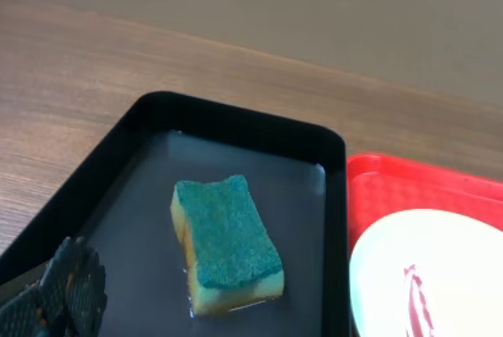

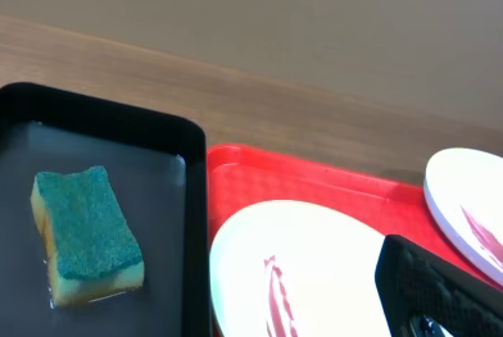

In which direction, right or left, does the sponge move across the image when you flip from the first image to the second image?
Left.

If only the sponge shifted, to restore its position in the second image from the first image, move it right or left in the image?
Left.

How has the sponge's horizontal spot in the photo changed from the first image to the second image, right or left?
Left.

